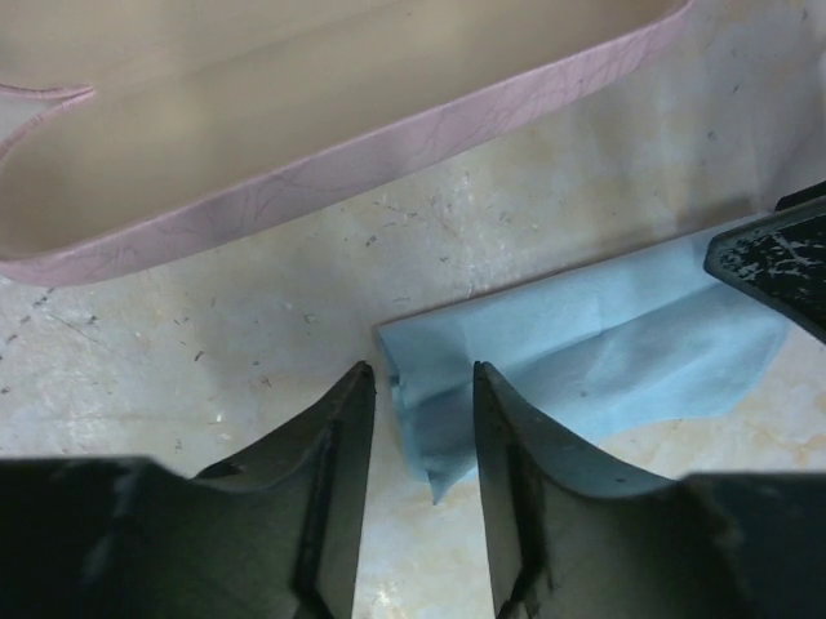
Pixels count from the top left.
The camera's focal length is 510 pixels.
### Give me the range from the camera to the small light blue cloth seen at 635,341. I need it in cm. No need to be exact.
about 16 cm

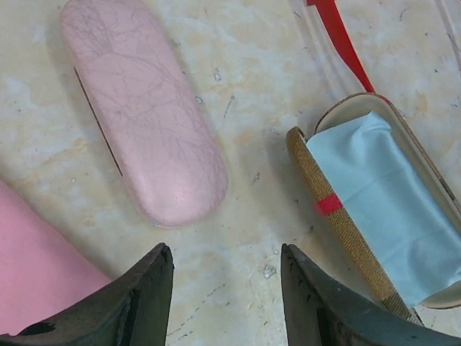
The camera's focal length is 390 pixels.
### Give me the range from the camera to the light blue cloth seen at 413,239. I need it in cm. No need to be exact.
about 27 cm

